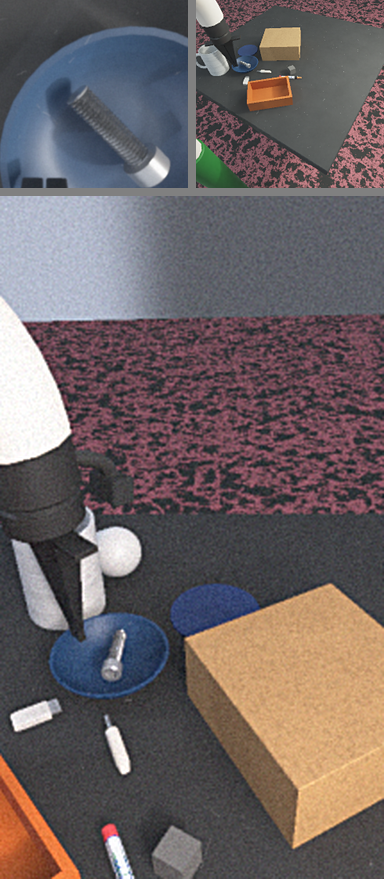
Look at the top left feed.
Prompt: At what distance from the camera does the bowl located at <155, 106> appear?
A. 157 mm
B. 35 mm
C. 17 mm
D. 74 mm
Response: A

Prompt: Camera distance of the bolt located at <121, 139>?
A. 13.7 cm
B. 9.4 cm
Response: A

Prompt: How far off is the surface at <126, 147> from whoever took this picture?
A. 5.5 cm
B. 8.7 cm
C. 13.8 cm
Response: C

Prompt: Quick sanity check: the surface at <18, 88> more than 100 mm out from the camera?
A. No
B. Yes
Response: B

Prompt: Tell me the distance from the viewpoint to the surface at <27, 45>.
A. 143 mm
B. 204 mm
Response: A

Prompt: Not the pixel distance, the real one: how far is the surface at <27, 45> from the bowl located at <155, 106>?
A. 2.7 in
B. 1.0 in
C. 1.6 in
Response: A

